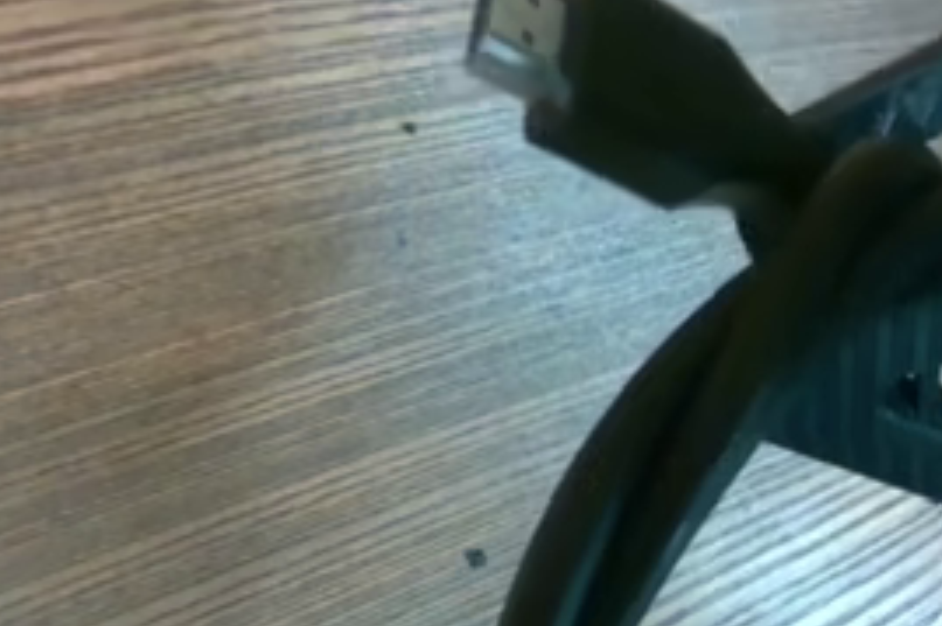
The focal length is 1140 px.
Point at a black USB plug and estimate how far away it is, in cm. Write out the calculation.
Pixel: (649, 103)
Edge pixels: (594, 170), (687, 18)
Apparent span = √((687 − 594)² + (170 − 18)²) = 178 px
True span ≈ 2.0 cm
Distance = focal length × true span ÷ apparent span = 1140 × 2.0 ÷ 178 = 12.8 cm
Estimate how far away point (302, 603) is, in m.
0.230
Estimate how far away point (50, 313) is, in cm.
19.4
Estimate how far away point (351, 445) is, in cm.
23.0
